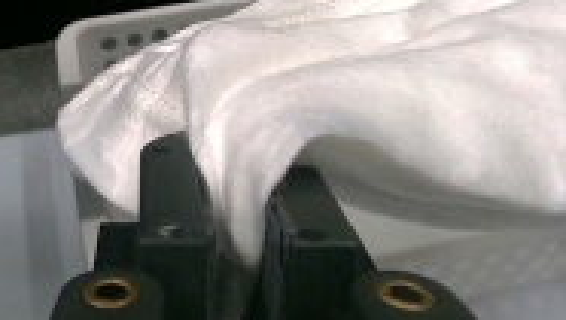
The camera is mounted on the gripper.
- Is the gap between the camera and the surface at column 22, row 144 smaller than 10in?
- No.
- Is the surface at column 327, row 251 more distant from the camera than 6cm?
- Yes.
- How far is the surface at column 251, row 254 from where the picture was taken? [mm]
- Around 88mm.
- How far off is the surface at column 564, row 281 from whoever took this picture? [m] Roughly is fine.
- Around 0.36m.
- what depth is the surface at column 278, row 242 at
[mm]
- Around 80mm.
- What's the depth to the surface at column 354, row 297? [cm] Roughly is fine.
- Around 7cm.
